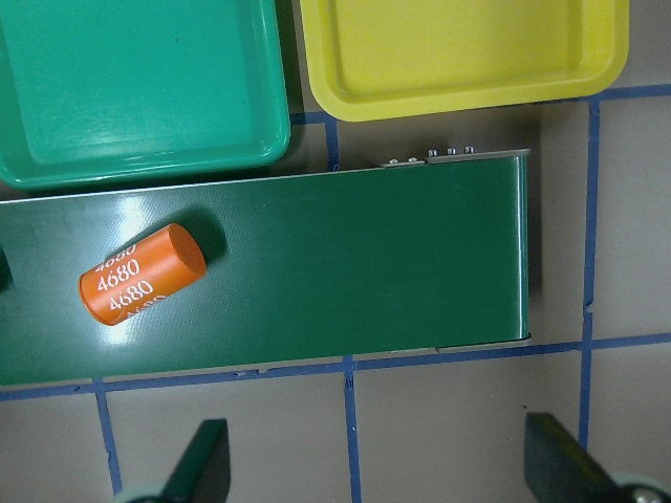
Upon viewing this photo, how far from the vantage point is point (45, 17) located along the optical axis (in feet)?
1.322

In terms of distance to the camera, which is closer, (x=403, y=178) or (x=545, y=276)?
(x=403, y=178)

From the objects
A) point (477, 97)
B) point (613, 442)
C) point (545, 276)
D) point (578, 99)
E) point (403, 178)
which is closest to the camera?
point (403, 178)

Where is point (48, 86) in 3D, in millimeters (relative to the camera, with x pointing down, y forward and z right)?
(-141, 414, -247)

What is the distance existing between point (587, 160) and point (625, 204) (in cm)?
5.7

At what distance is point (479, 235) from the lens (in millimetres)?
383

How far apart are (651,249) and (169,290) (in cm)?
43.9

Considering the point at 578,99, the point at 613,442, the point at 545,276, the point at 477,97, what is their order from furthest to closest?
the point at 613,442 > the point at 545,276 > the point at 578,99 > the point at 477,97

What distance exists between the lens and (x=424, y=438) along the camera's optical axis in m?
0.499

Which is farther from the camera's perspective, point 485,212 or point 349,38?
point 349,38

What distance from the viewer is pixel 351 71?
420 millimetres

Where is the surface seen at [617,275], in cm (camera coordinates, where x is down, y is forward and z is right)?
(2.3, 46.8, 26.9)

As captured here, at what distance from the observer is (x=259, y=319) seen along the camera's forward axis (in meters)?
0.393

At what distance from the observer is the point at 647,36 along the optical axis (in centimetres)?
42.2

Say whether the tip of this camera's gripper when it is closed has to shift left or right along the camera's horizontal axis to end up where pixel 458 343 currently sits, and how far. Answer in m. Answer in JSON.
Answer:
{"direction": "right", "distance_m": 0.088}

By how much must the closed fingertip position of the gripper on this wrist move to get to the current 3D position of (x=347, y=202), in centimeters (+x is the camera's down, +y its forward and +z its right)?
(-9.5, 21.4, -0.4)

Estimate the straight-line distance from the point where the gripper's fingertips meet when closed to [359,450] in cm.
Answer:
36.9

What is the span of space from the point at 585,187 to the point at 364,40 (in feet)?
0.790

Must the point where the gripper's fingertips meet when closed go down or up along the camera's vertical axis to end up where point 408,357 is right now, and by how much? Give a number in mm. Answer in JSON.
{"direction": "down", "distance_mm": 47}

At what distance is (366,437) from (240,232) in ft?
0.847

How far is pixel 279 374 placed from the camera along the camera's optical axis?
0.478 metres

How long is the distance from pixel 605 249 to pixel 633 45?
18.3 centimetres

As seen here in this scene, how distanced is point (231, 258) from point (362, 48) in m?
0.210

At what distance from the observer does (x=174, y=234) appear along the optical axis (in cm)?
36.3

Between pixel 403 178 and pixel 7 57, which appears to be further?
pixel 7 57

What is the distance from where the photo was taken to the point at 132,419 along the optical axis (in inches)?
19.07

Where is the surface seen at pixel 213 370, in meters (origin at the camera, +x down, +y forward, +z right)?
(0.116, 0.474, -0.121)
